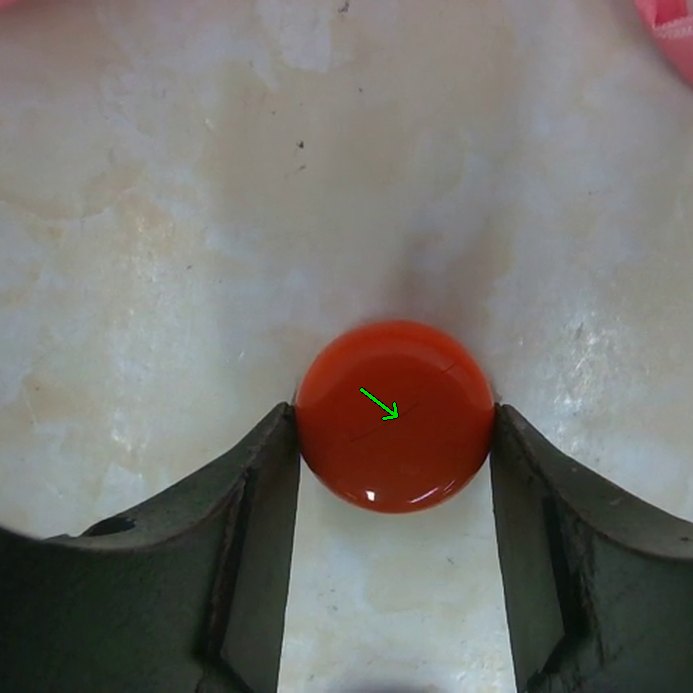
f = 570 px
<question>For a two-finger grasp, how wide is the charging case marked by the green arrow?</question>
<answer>4.8 cm</answer>
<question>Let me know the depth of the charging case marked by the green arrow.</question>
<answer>13.3 cm</answer>
